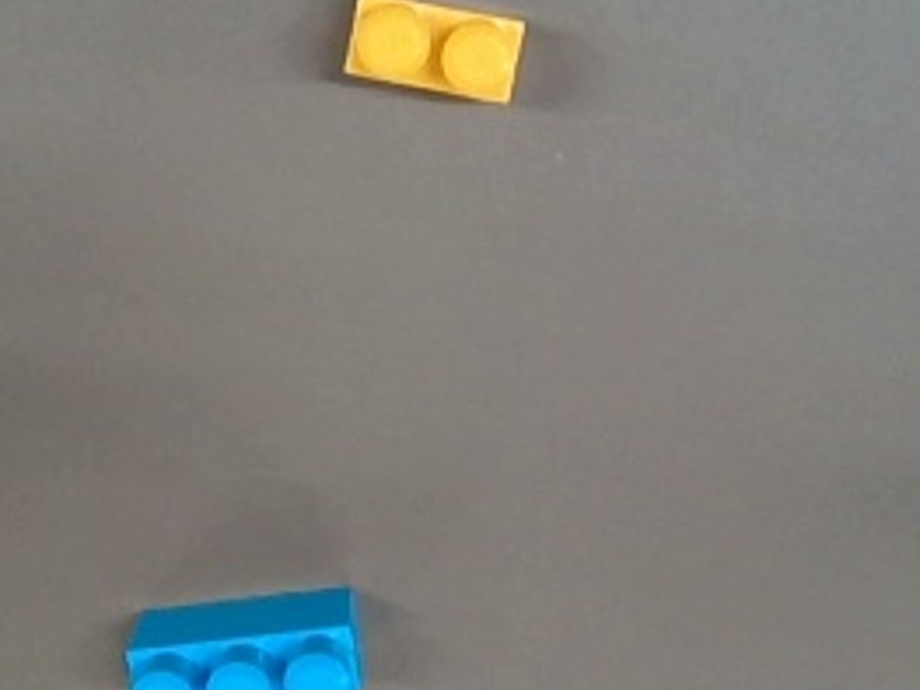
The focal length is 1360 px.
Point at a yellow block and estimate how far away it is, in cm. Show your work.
Position in the image: (449, 50)
Edge pixels: (354, 31), (516, 63)
Size in pixels = sqrt((516 - 354)**2 + (63 - 31)**2) = 165 px
Actual size ~ 5.9 cm
Depth = focal length * actual size / size in pixels = 1360 * 5.9 / 165 = 48.6 cm
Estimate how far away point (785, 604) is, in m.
0.59
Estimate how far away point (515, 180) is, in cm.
55.0
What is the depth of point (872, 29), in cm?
53.2
